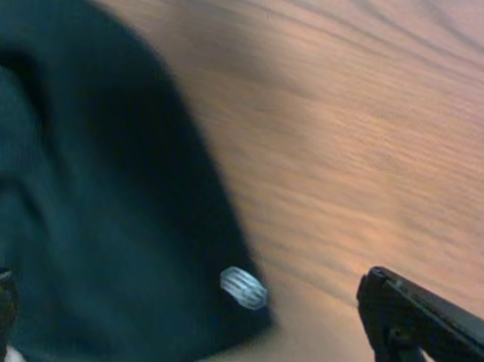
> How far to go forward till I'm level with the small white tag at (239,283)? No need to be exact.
4 in
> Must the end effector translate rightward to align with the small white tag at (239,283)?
yes
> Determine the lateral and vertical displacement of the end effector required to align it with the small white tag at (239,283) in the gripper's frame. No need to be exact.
1 in to the right, then 4 in down
